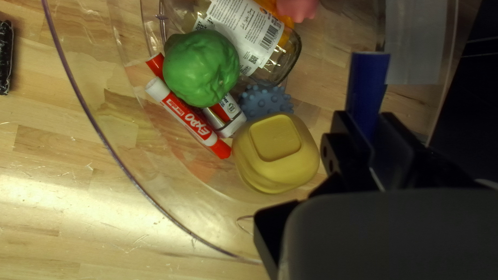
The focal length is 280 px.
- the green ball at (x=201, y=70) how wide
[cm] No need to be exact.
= 7
